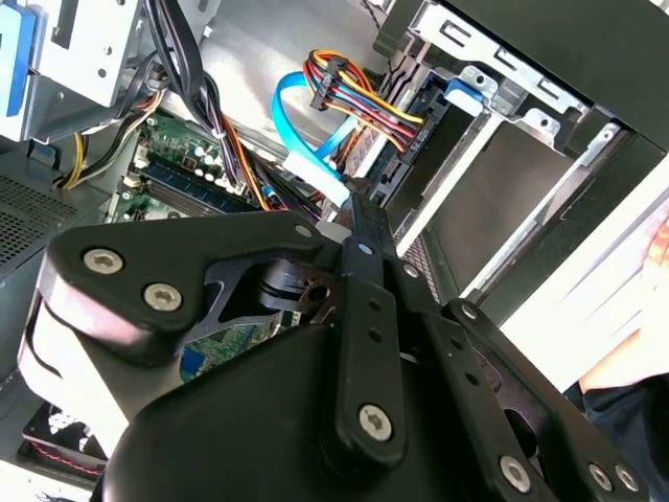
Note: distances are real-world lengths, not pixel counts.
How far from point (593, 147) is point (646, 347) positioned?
371 millimetres

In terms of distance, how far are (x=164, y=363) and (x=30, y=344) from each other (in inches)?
1.25

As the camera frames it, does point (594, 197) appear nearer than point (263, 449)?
No

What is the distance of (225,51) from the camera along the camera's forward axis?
0.32m

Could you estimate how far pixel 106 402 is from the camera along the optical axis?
0.215 feet

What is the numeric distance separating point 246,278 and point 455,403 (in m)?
0.06

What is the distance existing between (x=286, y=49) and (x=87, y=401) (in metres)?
0.30

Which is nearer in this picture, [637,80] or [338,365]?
[338,365]

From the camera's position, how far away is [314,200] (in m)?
0.30

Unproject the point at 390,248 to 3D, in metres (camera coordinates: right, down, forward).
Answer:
(0.019, 0.000, 0.134)

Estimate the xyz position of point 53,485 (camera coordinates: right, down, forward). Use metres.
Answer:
(-0.207, 0.176, 0.303)

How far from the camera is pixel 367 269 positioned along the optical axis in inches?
4.49

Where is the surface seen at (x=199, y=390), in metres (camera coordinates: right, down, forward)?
(-0.021, 0.022, 0.064)

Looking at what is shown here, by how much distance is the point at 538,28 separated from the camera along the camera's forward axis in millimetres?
151

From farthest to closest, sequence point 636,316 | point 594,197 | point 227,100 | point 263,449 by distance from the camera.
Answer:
1. point 636,316
2. point 227,100
3. point 594,197
4. point 263,449

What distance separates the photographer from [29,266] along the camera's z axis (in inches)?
10.89

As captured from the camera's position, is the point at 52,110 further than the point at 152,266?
Yes

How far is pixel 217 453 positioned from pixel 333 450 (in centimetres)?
1.7

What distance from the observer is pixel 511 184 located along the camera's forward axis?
0.26m

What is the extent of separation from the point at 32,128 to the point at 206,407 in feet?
0.66

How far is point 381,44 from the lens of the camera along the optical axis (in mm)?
159

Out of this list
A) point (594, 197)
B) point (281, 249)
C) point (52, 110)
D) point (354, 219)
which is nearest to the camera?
point (281, 249)

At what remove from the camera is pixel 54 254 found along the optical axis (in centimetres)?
6.9
